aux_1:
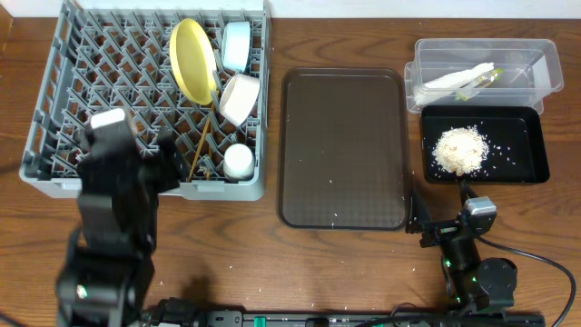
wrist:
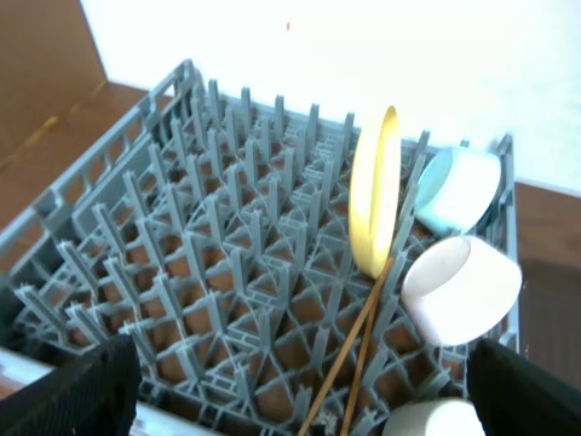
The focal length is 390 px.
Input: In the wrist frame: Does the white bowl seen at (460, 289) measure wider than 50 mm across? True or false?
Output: True
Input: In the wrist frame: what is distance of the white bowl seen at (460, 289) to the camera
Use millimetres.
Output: 343
